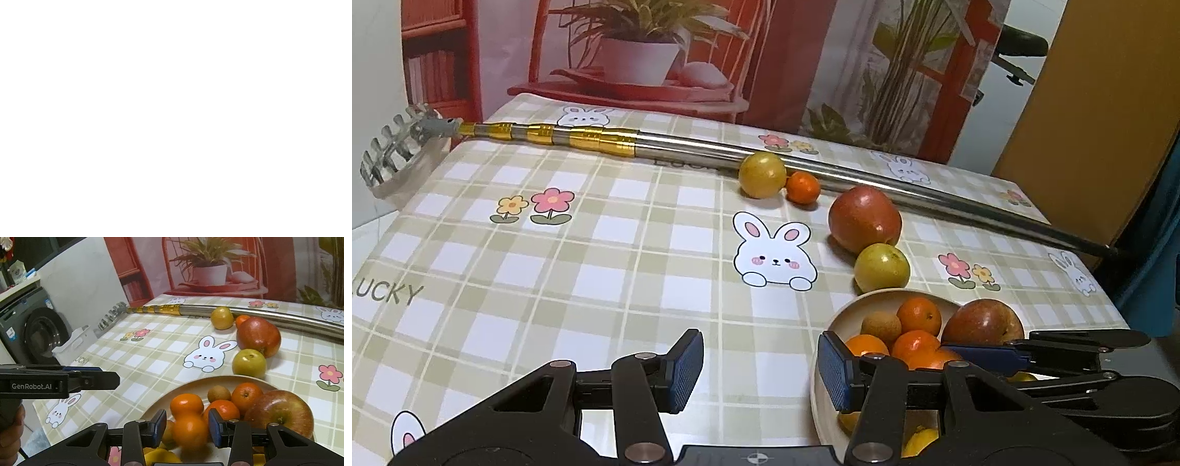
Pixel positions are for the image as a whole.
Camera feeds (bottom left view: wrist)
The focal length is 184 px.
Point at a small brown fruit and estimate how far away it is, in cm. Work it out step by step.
Pixel: (219, 393)
Opposite edges: (207, 394), (230, 392)
Size in the image = sqrt((230 - 207)^2 + (394 - 392)^2) = 23 px
Real size: about 2.7 cm
Distance = focal length * real size / size in the image = 184 * 2.7 / 23 = 21.6 cm
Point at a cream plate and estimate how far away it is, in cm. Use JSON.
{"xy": [171, 394], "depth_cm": 23.0}
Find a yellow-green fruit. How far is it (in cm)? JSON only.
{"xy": [249, 363], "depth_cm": 22.1}
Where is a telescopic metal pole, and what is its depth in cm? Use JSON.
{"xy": [293, 320], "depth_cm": 29.1}
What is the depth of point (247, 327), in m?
0.251
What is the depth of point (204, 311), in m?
0.411
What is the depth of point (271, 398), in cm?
14.4
